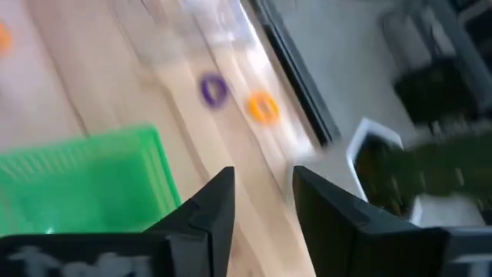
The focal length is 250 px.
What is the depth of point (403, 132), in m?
2.318
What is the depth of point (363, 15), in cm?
264.6
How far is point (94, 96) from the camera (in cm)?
30.8
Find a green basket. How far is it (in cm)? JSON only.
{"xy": [89, 185], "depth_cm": 27.5}
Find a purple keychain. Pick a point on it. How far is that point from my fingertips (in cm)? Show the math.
Where the fingertips would meet: pixel (269, 179), depth: about 10.9 cm
Purple keychain: pixel (212, 79), depth: about 39.6 cm
Ahead = object depth - fingertip depth = 39.6 - 10.9 = 28.7 cm
Right of the fingertips: about -6.2 cm
Down from the fingertips: about -10.9 cm
Distance = sqrt(ahead^2 + right^2 + down^2) = sqrt(28.7^2 + (-6.2)^2 + (-10.9)^2) = 31.3 cm
